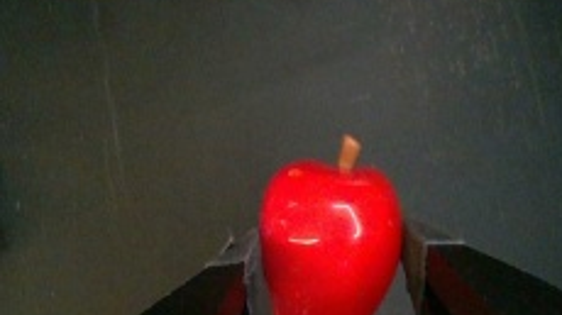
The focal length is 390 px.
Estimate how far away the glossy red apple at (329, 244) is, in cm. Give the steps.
True span ≈ 4.8 cm
Endpoints: (260, 244), (401, 244)
Span in the image = 401 − 260 = 141 px
Distance = focal length × true span ÷ span in the image = 390 × 4.8 ÷ 141 = 13.3 cm
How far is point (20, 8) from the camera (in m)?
0.301
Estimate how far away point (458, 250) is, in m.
0.112
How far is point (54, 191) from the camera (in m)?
0.288
